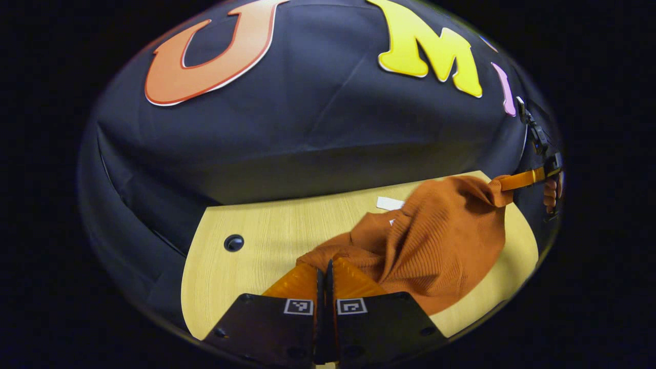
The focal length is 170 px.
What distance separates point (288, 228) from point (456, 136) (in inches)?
19.00

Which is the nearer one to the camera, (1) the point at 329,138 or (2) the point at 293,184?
(1) the point at 329,138

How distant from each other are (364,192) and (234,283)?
0.395 metres

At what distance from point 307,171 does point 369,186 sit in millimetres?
176

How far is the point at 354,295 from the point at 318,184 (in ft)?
1.008

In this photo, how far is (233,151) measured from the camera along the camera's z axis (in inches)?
9.99

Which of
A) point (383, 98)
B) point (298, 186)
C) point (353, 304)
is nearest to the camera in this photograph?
point (353, 304)

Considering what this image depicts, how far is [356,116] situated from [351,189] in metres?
0.222

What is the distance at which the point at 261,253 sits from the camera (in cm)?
29.7

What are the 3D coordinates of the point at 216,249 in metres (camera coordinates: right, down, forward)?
(-0.261, 0.163, 0.295)

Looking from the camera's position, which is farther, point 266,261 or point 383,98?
point 266,261

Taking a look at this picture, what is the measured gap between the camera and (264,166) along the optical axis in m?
0.296

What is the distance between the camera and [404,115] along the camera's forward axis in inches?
9.72

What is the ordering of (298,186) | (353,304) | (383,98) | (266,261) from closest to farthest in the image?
(353,304), (383,98), (266,261), (298,186)

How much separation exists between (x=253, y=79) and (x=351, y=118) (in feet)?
0.564

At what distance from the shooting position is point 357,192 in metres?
0.421

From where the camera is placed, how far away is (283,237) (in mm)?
328

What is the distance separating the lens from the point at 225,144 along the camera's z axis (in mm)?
237

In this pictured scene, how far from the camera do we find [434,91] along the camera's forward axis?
0.685ft

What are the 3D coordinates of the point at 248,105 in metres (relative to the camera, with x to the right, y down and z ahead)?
(-0.120, -0.143, 0.198)

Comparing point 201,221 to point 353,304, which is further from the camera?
point 201,221

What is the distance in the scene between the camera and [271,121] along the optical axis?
0.228m

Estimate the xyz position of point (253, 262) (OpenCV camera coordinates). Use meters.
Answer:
(-0.151, 0.172, 0.282)
